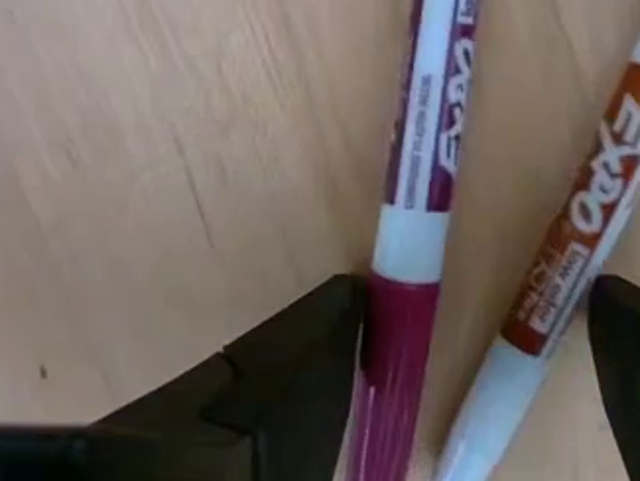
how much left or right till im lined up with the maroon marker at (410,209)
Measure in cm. left: 1
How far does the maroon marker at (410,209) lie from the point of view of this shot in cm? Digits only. 10
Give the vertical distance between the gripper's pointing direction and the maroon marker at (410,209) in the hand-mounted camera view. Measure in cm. up: 2
